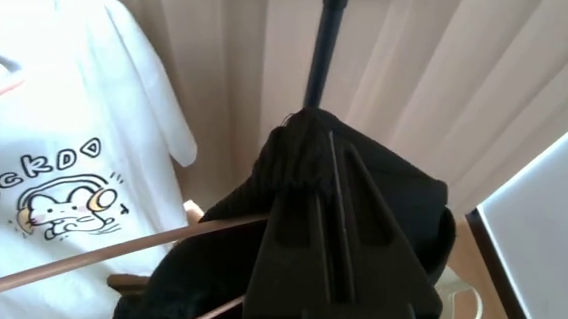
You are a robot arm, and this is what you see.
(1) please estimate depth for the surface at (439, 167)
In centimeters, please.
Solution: I'd estimate 119.4 centimeters.
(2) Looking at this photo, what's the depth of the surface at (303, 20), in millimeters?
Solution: Looks like 724 millimeters.
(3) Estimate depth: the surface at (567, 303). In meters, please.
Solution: I'd estimate 1.028 meters.
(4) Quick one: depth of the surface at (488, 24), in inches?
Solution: Looks like 28.4 inches.
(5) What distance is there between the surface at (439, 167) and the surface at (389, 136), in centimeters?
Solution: They're about 30.7 centimeters apart.
